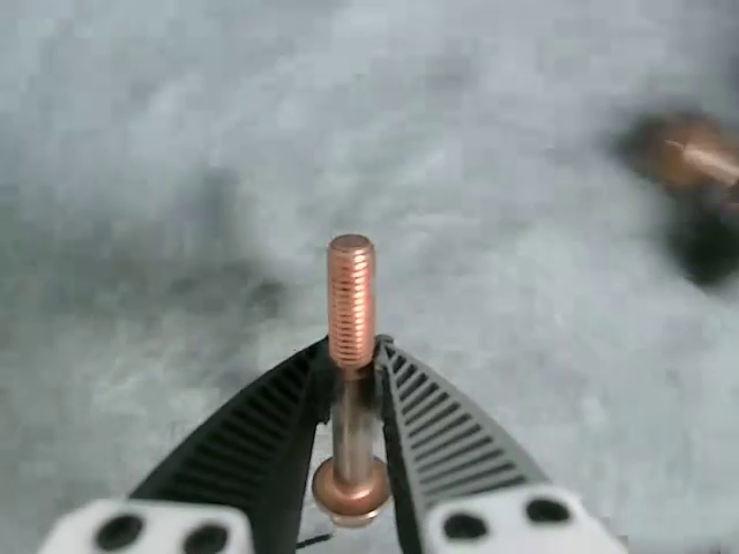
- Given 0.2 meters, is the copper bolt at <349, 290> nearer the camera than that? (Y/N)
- Y
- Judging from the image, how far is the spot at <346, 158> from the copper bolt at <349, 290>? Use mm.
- 45 millimeters
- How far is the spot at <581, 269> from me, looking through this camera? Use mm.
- 157 millimeters
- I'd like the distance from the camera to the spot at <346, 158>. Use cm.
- 14.0 centimeters
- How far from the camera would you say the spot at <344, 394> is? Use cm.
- 12.0 centimeters
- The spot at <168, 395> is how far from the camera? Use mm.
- 179 millimeters
